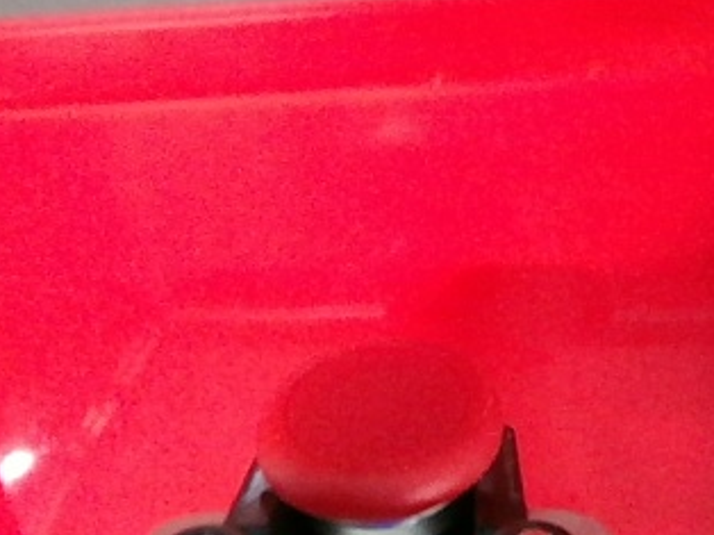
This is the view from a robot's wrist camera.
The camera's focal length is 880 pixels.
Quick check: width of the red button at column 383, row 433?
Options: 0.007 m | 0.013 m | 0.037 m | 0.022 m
0.037 m
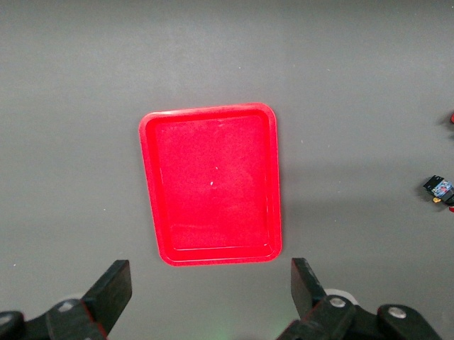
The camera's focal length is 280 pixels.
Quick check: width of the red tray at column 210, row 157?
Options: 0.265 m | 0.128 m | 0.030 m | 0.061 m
0.265 m
